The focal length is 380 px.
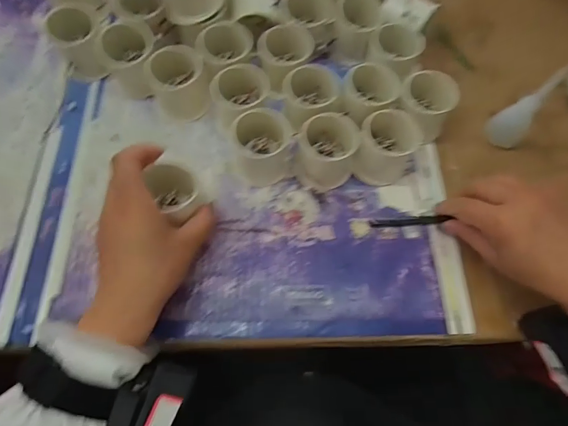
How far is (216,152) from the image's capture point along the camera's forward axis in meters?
0.392

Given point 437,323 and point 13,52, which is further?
point 13,52

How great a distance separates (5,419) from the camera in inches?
9.31

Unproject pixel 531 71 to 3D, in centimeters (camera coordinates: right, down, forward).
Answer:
(28.2, -16.2, 43.3)

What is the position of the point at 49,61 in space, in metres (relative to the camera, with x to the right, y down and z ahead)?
(-0.247, -0.160, 0.410)

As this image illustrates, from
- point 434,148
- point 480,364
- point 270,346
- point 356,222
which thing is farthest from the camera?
point 480,364

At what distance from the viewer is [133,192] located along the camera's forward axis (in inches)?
11.09

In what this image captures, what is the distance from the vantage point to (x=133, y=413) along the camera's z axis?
249 mm

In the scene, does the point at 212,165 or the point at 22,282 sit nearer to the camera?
the point at 22,282

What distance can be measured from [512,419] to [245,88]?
0.469m

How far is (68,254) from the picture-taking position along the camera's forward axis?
34.2cm

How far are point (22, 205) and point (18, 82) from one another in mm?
148

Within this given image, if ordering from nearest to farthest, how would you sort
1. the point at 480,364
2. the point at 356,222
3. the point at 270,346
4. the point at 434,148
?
the point at 270,346
the point at 356,222
the point at 434,148
the point at 480,364

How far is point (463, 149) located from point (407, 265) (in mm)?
147

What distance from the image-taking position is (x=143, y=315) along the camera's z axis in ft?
0.867

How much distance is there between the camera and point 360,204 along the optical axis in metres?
0.372

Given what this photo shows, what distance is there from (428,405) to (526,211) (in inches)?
12.32

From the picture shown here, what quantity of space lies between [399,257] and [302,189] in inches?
4.39

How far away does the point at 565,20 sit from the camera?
18.63 inches

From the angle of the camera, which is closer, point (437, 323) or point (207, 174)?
point (437, 323)

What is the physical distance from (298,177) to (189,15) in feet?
0.644

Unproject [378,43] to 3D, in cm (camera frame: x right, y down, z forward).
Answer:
(9.7, -17.4, 39.4)

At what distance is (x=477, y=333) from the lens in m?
0.328
